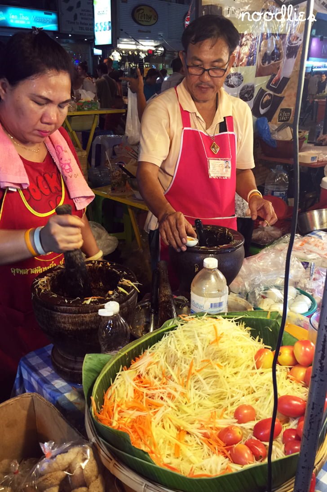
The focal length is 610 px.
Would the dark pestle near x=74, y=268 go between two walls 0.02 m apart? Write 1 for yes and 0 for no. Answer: 0
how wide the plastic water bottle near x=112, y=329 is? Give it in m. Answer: 0.07
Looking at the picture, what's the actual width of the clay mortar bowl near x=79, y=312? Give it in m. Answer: 0.26
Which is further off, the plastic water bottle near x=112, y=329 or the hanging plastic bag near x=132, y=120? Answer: hanging plastic bag
